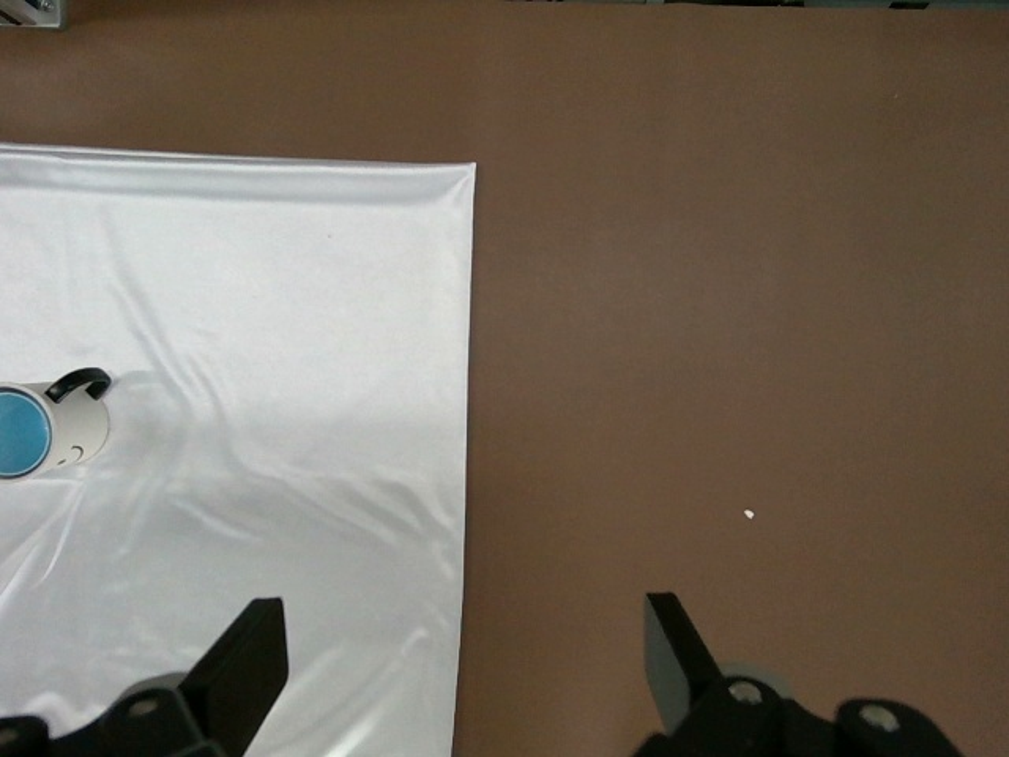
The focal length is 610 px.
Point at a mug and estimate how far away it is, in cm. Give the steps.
Position in the image: (54, 425)
Edges: (47, 385), (62, 465)
Span in the image = sqrt((62 - 47)^2 + (465 - 385)^2) = 81 px
Actual span: about 7.9 cm
Depth = focal length * actual span / span in the image = 610 * 7.9 / 81 = 59.5 cm
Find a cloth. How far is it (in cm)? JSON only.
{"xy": [271, 308], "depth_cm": 63.5}
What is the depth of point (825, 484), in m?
0.65
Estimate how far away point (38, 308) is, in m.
0.63
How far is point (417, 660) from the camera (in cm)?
65.8
